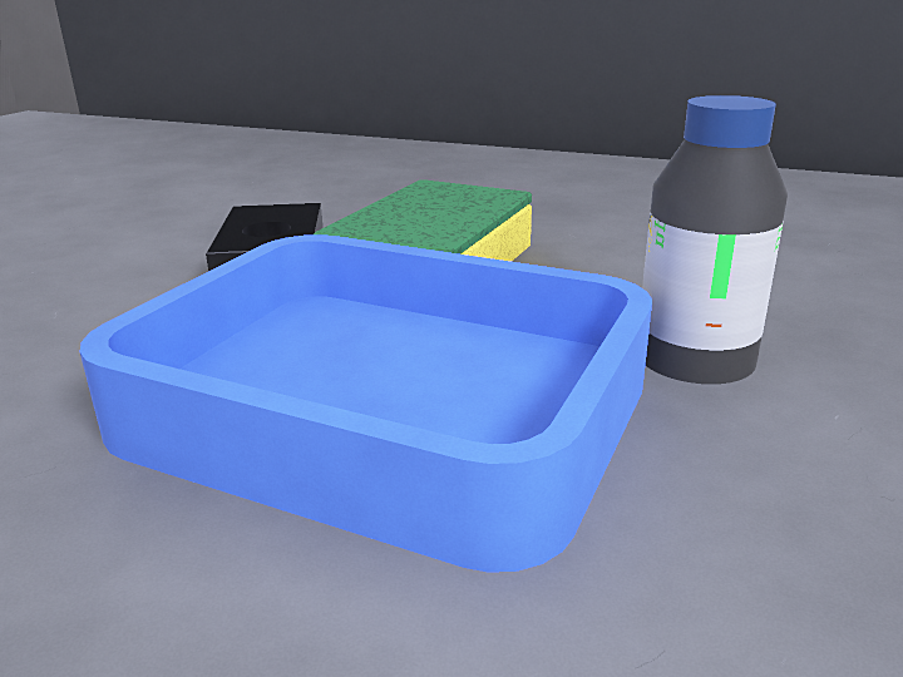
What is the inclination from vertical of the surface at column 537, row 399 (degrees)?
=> 90
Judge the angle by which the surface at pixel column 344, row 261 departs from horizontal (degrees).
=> 90
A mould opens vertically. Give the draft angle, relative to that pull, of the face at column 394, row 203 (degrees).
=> 90
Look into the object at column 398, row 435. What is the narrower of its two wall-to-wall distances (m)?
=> 0.121
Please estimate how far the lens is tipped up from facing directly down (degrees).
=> 64
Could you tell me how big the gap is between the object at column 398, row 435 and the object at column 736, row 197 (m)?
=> 0.007
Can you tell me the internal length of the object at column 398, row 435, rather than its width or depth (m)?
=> 0.157
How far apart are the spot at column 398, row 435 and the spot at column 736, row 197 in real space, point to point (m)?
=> 0.150
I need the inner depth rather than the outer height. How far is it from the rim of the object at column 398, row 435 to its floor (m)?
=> 0.027
